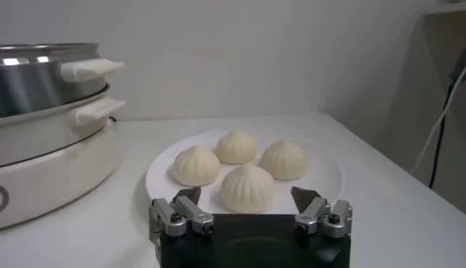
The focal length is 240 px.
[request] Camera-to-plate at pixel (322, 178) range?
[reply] roughly 0.393 m
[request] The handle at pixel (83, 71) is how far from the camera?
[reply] roughly 0.300 m
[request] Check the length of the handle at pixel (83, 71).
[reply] roughly 0.093 m
